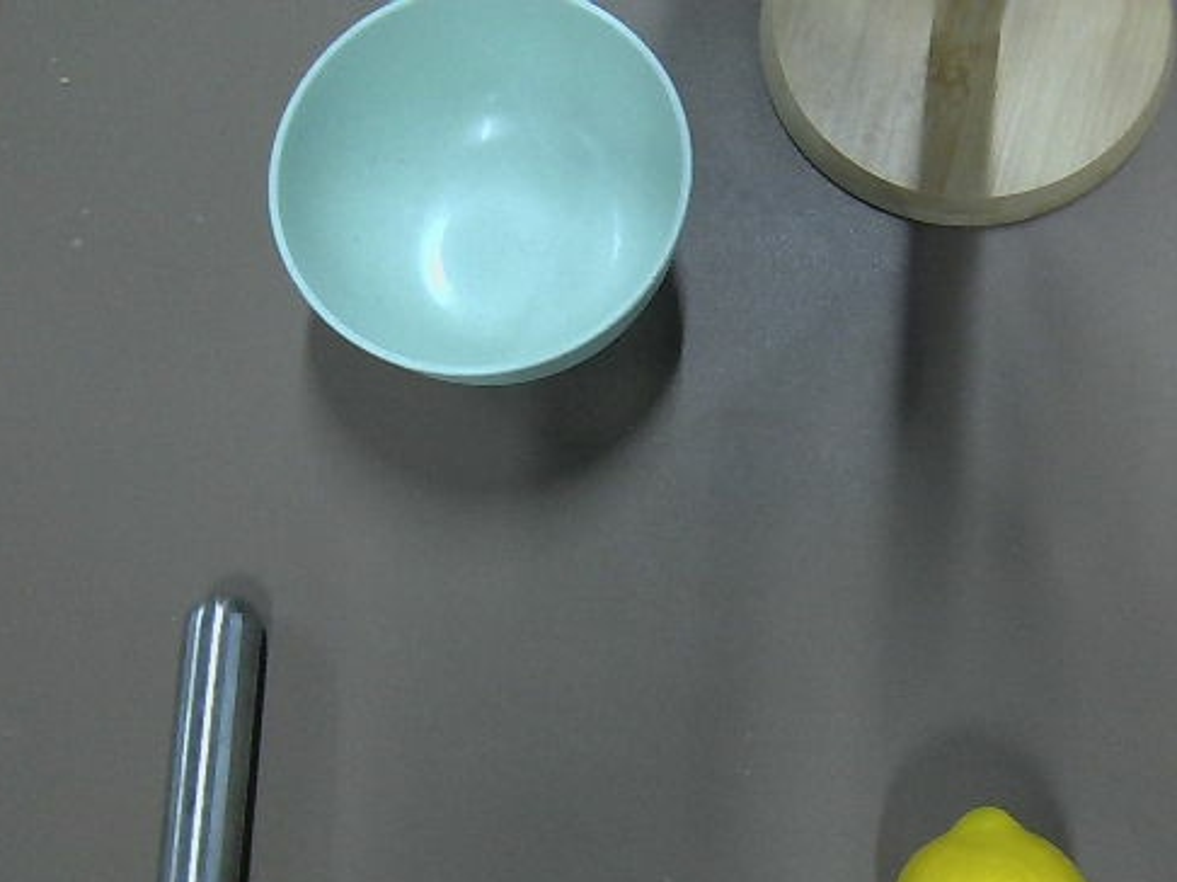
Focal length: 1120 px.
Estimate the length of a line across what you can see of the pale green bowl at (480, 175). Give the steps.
Physical size ~ 13.4 cm
Edges: (270, 191), (689, 191)
Size in the image = 689 - 270 = 419 px
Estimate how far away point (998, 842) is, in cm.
32.3
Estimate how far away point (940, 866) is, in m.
0.32
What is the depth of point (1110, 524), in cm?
38.5
